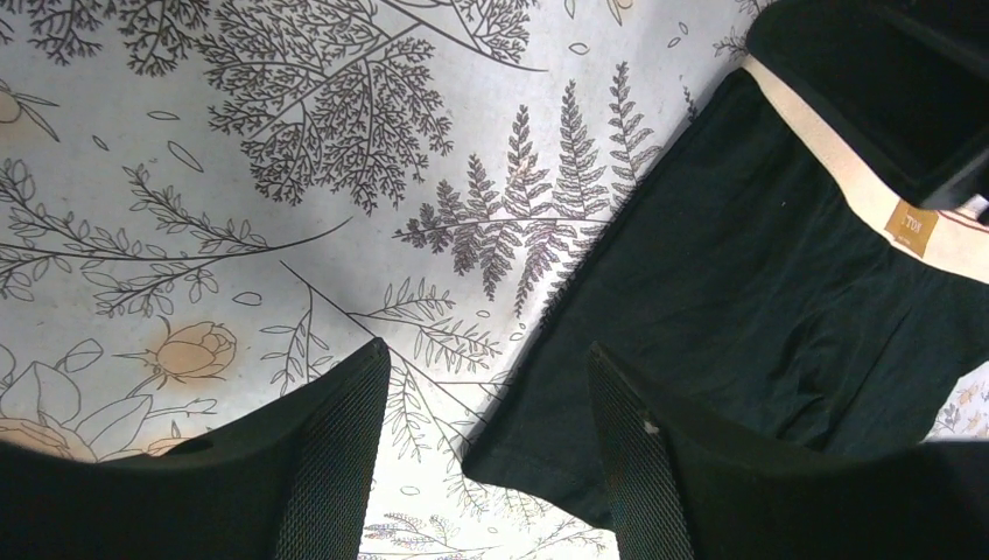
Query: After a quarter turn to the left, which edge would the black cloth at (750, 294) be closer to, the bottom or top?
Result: top
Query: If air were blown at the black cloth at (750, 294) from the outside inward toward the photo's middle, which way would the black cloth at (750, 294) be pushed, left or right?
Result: left
